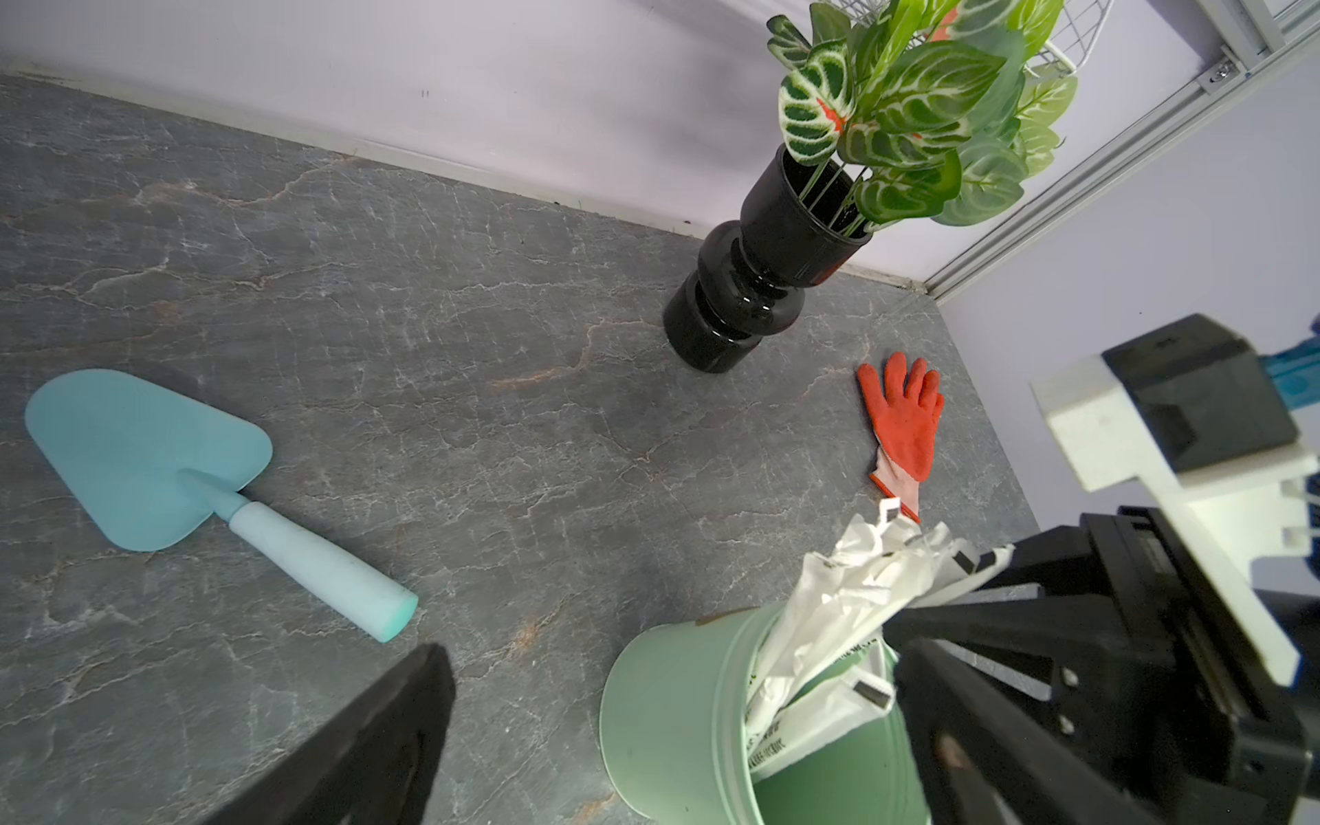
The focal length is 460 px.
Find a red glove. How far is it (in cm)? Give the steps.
Position in the image: (905, 410)
Opposite edges: (896, 352), (917, 507)
Span in pixels = sqrt((917 - 896)^2 + (507 - 352)^2) = 156 px
True span: about 19.4 cm
Distance = focal length * true span / span in pixels = 460 * 19.4 / 156 = 57.2 cm
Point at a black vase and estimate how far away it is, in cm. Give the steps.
Position in the image: (772, 253)
Opposite edges: (686, 362), (839, 174)
Span in pixels = sqrt((839 - 686)^2 + (362 - 174)^2) = 242 px
True span: about 19.2 cm
Distance = focal length * true span / span in pixels = 460 * 19.2 / 242 = 36.5 cm
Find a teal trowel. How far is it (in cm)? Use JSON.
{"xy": [158, 459], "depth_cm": 24.3}
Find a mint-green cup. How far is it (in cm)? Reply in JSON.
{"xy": [676, 685], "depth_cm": 22.7}
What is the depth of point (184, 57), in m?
0.329
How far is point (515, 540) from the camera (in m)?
0.315
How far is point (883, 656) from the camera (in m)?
0.158
